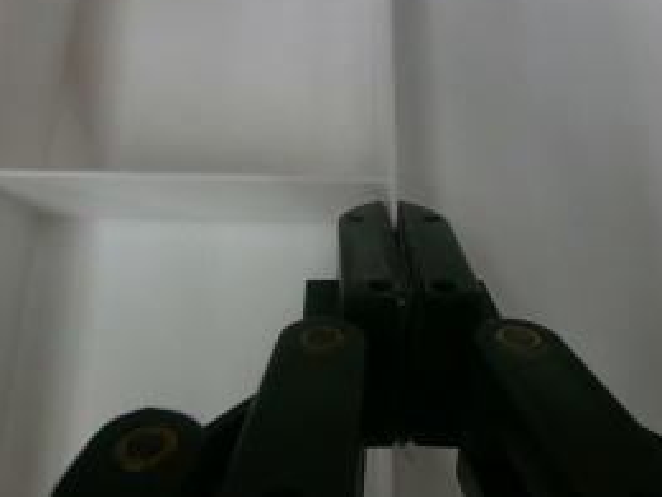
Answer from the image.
From where the picture was taken, the spot at (571, 233) is about 17.6 centimeters away.
Relative to the camera, the spot at (454, 187) sits at a depth of 17.7 centimeters.
The spot at (276, 29) appears at a camera distance of 18.0 centimeters.
The depth of the spot at (602, 136) is 17.9 centimeters.
Between the spot at (222, 309) and the spot at (602, 136), the distance is 13.5 centimeters.
